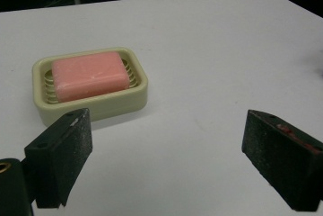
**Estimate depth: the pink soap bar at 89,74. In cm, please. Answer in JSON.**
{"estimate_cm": 20.4}

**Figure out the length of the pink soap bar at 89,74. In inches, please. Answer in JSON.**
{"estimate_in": 2.9}

